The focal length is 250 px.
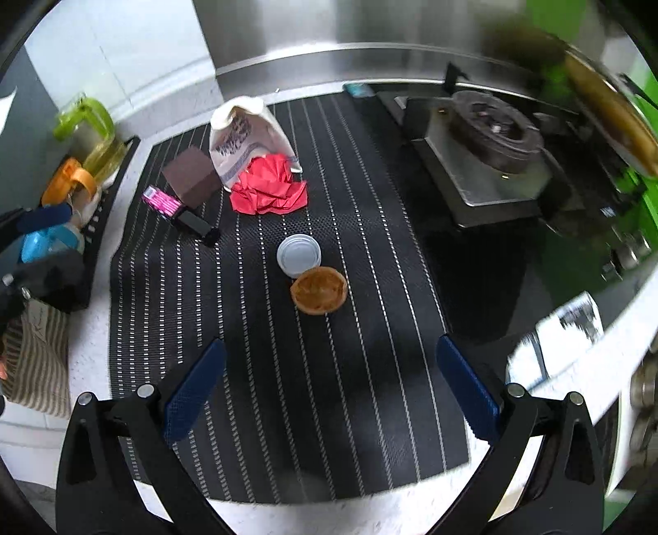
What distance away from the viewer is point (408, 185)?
214mm

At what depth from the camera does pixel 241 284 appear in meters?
0.189

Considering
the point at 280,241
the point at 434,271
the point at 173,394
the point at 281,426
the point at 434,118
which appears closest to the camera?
the point at 173,394

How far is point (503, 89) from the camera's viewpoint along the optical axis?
1.035 feet

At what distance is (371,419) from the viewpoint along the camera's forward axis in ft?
0.474

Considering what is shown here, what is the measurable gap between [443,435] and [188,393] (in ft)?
0.529

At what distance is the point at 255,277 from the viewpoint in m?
0.191

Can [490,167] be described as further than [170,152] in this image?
No

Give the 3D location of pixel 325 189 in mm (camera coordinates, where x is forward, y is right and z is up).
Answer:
(221, -3, 69)

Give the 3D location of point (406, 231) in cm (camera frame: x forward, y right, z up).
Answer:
(19.8, 6.3, 2.8)

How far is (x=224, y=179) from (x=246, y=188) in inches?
2.11

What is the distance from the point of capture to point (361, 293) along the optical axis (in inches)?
7.10

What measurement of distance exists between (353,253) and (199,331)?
136mm

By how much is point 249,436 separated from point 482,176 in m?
0.301

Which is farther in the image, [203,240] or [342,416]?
[203,240]

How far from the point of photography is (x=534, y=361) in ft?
0.457

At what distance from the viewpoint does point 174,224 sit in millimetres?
199

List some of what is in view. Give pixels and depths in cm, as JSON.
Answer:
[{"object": "white paper bag", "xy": [242, 135], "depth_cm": 19.0}, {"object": "stove", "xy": [488, 135], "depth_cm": 18.7}, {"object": "crumpled red paper", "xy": [269, 189], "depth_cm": 18.1}, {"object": "grey lid", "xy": [299, 253], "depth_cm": 18.6}, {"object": "brown cup", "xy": [320, 290], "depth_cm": 17.5}]
